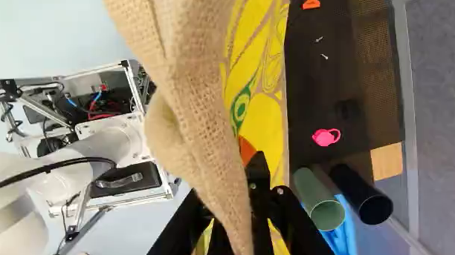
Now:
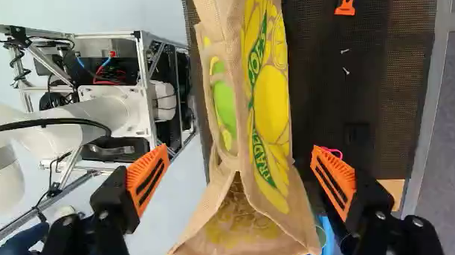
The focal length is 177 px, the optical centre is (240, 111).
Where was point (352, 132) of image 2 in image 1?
[344, 110]
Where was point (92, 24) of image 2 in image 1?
[73, 64]
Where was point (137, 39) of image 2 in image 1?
[126, 68]
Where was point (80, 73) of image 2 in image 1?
[74, 113]
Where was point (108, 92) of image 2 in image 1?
[106, 124]
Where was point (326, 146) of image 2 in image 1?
[324, 128]
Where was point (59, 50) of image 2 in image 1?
[47, 94]
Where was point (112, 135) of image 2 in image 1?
[118, 166]
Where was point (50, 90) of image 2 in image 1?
[46, 136]
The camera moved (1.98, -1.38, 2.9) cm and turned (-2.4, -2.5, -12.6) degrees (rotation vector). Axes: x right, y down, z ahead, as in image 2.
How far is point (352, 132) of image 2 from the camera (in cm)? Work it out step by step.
Match in image 1: (344, 110)
Lens distortion: small
Without the rotation = (344, 110) rotated by (2.4, 2.5, 12.6) degrees = (353, 127)
Disparity in y = 127 − 132 = -5 px, too small to triangulate
Depth ≈ 51.8 cm
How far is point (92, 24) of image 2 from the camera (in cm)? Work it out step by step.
Match in image 1: (73, 64)
Lens distortion: small
Without the rotation = (73, 64) rotated by (2.4, 2.5, 12.6) degrees = (99, 24)
Disparity in x = 99 − 92 = 7 px, too small to triangulate
Depth ≈ 109.8 cm
